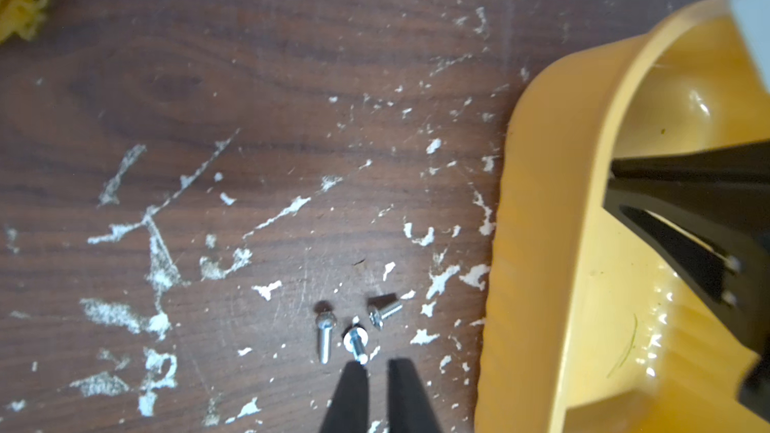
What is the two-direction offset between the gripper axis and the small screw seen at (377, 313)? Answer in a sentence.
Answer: Move the gripper 0.1 inches to the right and 1.6 inches down.
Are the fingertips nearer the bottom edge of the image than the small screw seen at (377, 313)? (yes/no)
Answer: Yes.
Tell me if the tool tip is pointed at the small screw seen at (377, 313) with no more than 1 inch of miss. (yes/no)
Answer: no
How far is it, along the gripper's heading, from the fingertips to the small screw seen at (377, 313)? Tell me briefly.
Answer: Roughly 2.3 inches.
